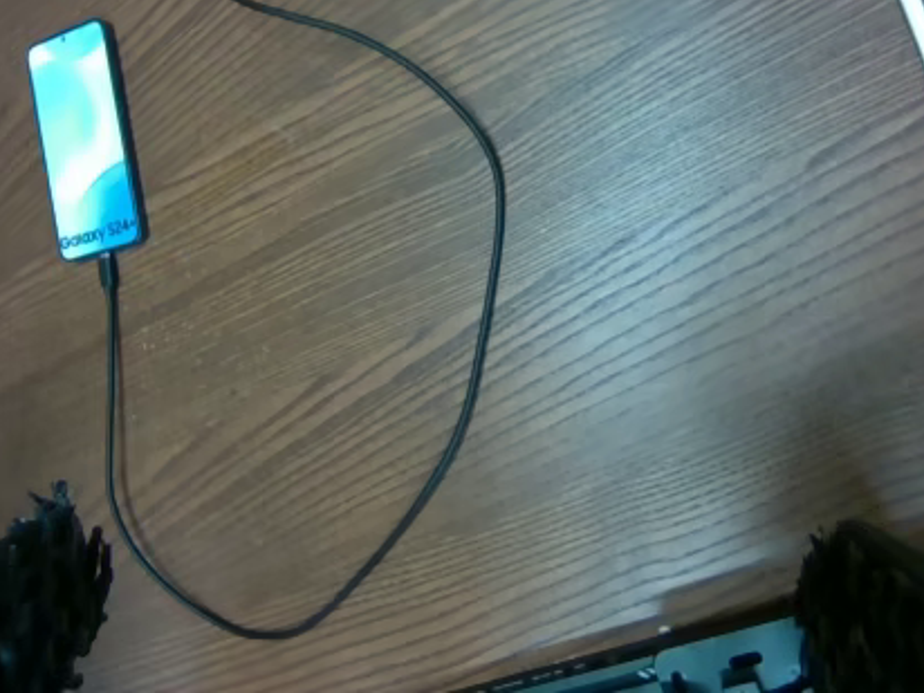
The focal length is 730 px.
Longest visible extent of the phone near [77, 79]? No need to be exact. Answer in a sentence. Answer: I'd guess 16 centimetres.
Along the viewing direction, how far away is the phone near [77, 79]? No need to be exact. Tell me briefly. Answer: Looks like 50 centimetres.
